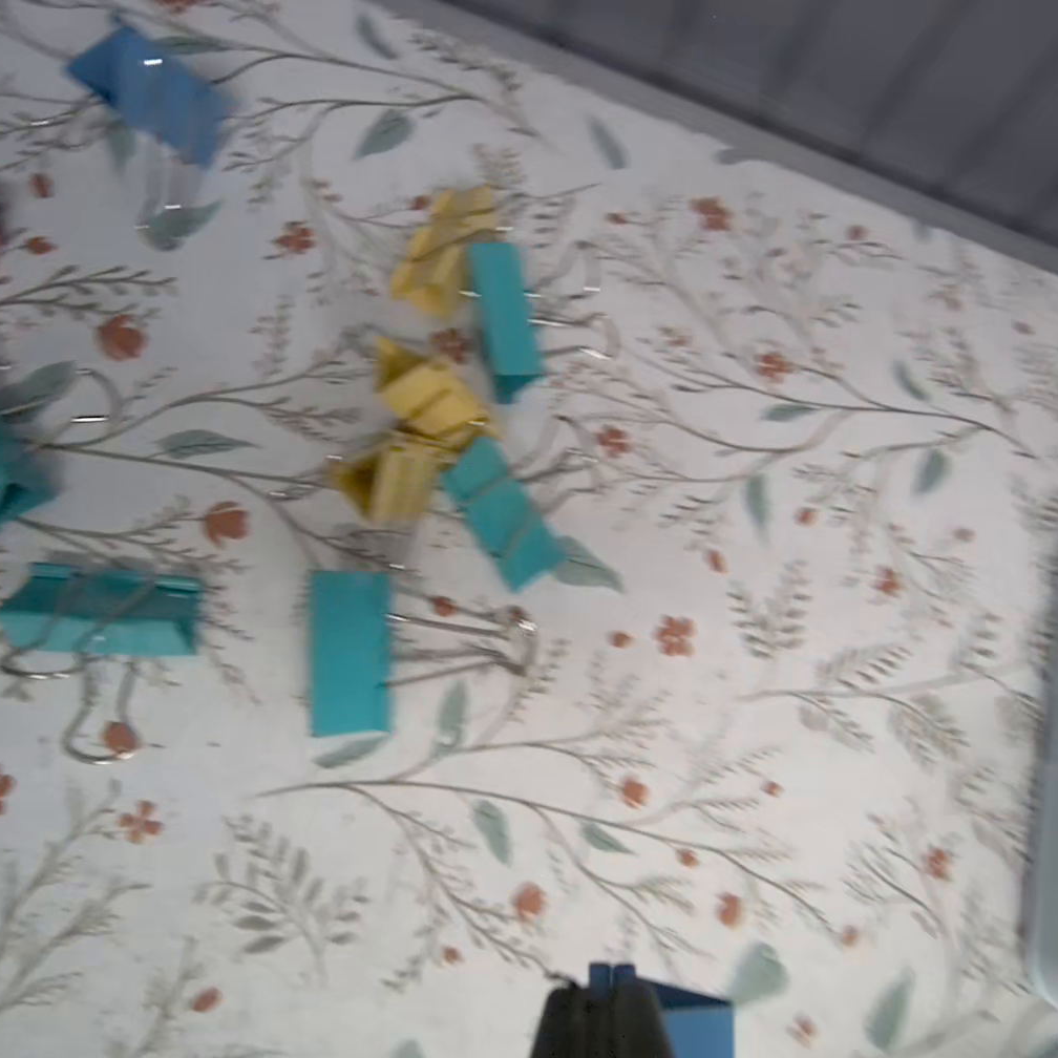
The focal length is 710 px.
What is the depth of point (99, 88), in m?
0.228
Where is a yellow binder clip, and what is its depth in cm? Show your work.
Location: (426, 282)
Opposite edges: (417, 308), (477, 186)
Span in the image = sqrt((477 - 417)^2 + (308 - 186)^2) = 136 px
Physical span: about 5.1 cm
Depth = focal length * physical span / span in the image = 710 * 5.1 / 136 = 26.6 cm
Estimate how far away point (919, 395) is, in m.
0.345
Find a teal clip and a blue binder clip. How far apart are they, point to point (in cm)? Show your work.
Teal clip: at (510, 347), depth: about 26.5 cm
Blue binder clip: at (503, 519), depth: about 26.5 cm
Gap across the image: about 6.0 cm
Depth gap = 26.5 - 26.5 = 0.0 cm
Total distance = sqrt(gap across the image^2 + depth gap^2) = sqrt(6.0^2 + 0.0^2) = 6.0 cm
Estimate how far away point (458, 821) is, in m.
0.249
